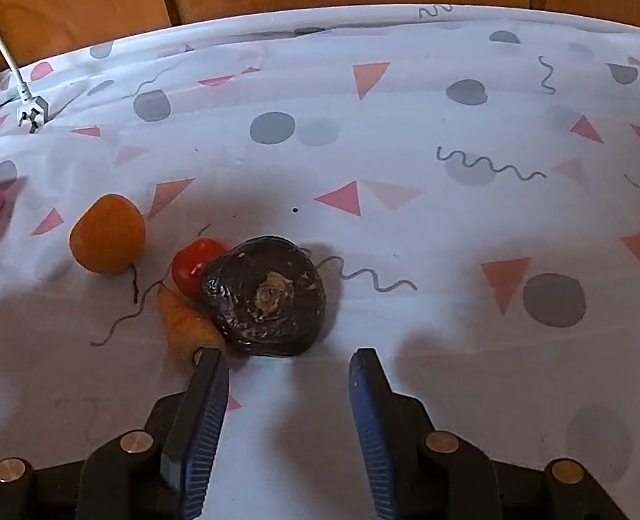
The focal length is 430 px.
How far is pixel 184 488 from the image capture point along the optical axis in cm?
6.5

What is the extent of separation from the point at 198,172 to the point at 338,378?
0.526 ft

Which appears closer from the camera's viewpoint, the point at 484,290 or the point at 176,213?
the point at 484,290

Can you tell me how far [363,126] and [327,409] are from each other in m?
0.186

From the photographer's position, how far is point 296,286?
0.538 feet

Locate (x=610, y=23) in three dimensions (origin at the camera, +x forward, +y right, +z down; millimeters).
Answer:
(335, 321, -248)

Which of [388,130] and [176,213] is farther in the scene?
[388,130]

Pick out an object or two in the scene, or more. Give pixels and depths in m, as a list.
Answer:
- large orange [106,234]: 0.185 m
- patterned tablecloth [508,190]: 0.220 m
- red tomato [193,264]: 0.176 m
- dark wrinkled fruit [266,297]: 0.160 m
- carrot [186,322]: 0.159 m
- table [438,120]: 0.266 m

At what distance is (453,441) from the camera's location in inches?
3.00

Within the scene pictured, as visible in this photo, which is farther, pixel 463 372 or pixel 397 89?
pixel 397 89

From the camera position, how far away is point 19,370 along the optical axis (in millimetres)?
163

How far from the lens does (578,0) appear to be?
336mm

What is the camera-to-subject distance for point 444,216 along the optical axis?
0.212 m

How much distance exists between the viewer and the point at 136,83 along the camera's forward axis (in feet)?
1.164

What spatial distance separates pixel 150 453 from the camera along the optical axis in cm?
6.8

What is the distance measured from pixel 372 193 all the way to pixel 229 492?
0.534 feet

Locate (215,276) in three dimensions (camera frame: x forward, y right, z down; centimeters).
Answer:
(16.1, -3.9, 0.6)

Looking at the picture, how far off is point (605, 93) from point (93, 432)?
0.378 m
